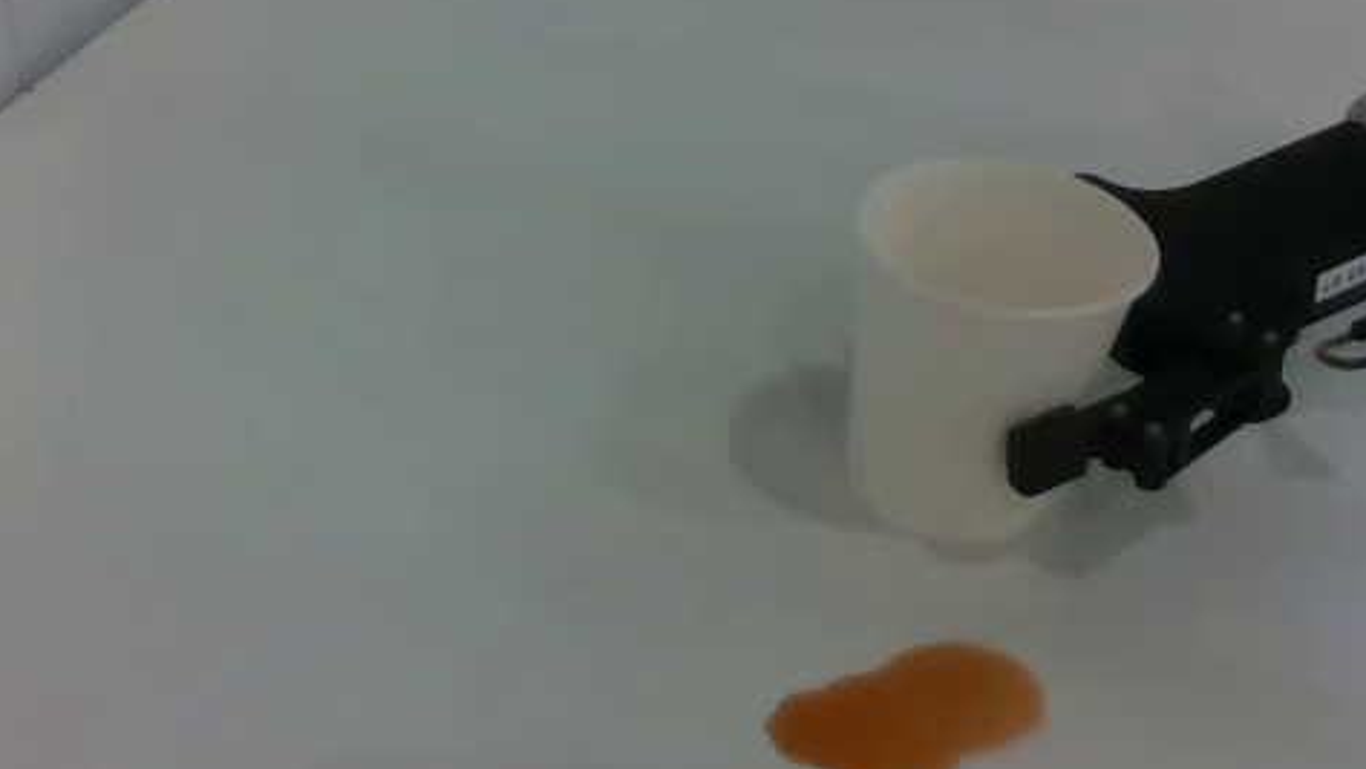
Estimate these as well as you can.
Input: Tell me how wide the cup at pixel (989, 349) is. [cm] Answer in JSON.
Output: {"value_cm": 6.3}
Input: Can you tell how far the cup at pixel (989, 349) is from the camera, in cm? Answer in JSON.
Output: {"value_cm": 42.3}
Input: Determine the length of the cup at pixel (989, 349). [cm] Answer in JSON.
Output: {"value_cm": 10.1}
